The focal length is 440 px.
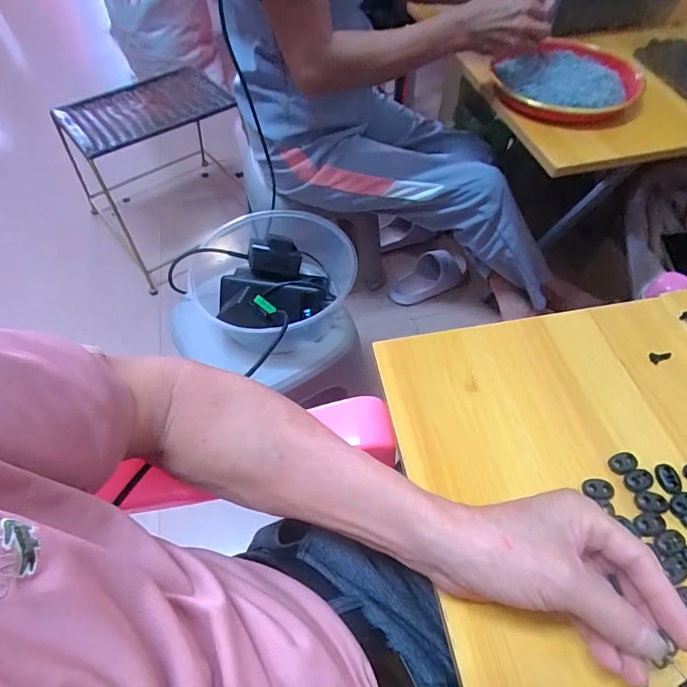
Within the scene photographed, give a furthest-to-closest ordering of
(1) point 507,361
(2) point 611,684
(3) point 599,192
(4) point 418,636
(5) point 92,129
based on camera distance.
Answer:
(5) point 92,129 > (3) point 599,192 > (1) point 507,361 > (4) point 418,636 > (2) point 611,684

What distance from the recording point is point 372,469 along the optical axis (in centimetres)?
29.0

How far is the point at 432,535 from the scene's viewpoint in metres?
0.265

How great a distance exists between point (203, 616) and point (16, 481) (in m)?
0.118

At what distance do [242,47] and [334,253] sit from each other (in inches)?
13.41

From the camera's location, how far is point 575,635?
284 millimetres

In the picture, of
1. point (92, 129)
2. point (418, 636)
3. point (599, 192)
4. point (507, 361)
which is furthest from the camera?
point (92, 129)

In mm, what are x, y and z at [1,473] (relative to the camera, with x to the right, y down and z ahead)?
(-159, 61, 203)

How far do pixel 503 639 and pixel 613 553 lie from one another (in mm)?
92

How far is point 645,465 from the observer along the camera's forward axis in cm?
34.1

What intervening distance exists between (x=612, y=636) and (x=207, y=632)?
219mm

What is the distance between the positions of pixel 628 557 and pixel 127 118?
48.79 inches

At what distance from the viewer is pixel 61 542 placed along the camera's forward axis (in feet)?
0.644

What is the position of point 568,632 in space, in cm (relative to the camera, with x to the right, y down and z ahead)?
(14.6, 18.8, 28.5)

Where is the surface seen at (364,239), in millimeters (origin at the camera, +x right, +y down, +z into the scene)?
(54, -267, 1131)

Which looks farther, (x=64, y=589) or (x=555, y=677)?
(x=555, y=677)

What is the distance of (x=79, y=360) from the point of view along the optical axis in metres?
0.271

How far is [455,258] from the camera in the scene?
1.100 meters

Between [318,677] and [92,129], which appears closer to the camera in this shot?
[318,677]

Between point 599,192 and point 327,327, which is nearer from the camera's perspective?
point 327,327

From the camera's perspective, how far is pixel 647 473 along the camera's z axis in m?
0.338

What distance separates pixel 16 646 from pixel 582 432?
1.242 ft

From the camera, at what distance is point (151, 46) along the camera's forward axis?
1663 millimetres
